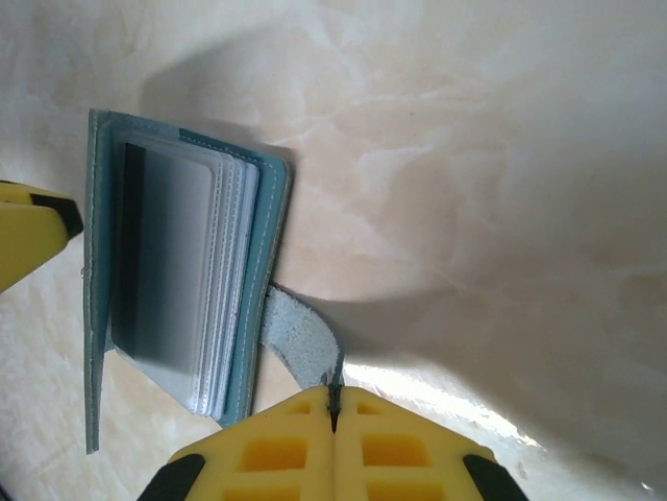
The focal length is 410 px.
Out of pixel (x=240, y=452) and pixel (x=57, y=26), the one further from the camera is pixel (x=57, y=26).
The distance from pixel (x=473, y=27) to pixel (x=431, y=399) is 9 cm.
Pixel (x=473, y=27) has a depth from the camera of 9 cm.
Of pixel (x=154, y=299) and pixel (x=563, y=217), the one in front from the camera's view is pixel (x=563, y=217).
